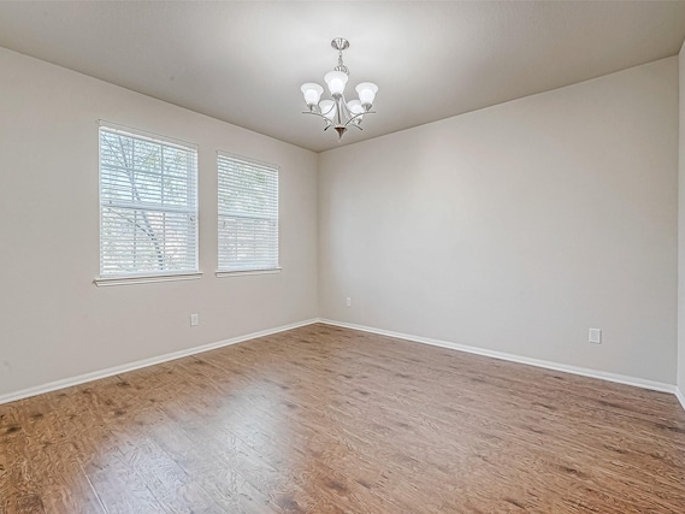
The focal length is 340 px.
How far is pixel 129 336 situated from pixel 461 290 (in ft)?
11.2

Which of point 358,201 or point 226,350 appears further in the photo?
point 358,201

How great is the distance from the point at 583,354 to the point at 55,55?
505 cm

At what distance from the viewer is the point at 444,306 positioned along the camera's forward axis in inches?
155

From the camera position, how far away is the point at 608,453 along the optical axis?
187 cm

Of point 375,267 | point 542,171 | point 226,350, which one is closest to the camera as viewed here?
point 542,171

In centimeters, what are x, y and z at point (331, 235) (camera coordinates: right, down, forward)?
(-16, -33, 514)

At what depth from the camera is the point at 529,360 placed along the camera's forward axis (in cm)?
333

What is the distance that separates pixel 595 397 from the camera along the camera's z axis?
2.56 meters

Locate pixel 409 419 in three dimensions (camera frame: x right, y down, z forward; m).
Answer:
(0.46, 1.11, 2.29)

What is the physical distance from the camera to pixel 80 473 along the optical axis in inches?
69.6

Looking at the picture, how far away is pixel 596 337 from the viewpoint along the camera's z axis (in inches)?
116

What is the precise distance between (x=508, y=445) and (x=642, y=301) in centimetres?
184

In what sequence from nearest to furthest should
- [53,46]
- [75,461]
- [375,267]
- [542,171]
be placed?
[75,461] < [53,46] < [542,171] < [375,267]

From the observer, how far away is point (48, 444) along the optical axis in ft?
6.64

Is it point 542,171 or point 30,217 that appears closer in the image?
point 30,217

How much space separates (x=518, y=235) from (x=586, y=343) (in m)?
1.16

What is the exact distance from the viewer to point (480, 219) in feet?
11.9

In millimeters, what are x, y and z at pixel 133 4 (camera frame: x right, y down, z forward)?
(-1288, -1559, 2118)

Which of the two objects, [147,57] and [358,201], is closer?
[147,57]

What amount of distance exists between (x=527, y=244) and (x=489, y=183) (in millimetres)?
758

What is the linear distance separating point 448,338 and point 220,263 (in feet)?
9.25

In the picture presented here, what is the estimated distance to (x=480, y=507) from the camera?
150cm
